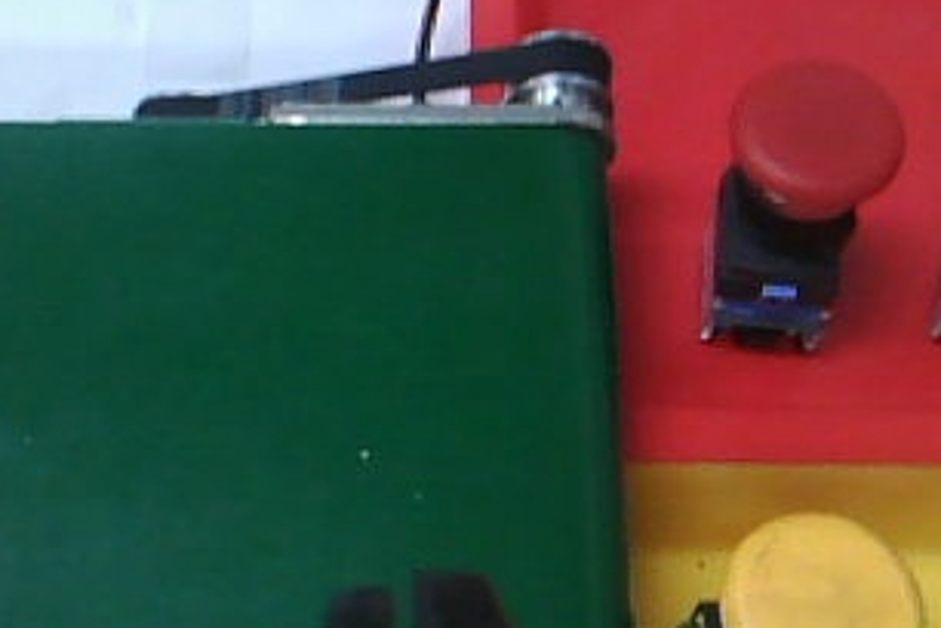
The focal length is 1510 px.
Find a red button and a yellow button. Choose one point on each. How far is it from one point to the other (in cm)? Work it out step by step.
Red button: pixel (819, 133), depth ≈ 33.4 cm
Yellow button: pixel (819, 601), depth ≈ 28.6 cm
Gap in the image plane ≈ 9.4 cm
Depth gap = 33.4 - 28.6 = 4.8 cm
Total distance = sqrt(gap in the image plane^2 + depth gap^2) = sqrt(9.4^2 + 4.8^2) = 10.6 cm
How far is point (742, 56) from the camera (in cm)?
44.0
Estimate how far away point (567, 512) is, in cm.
30.4
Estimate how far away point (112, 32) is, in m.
0.45
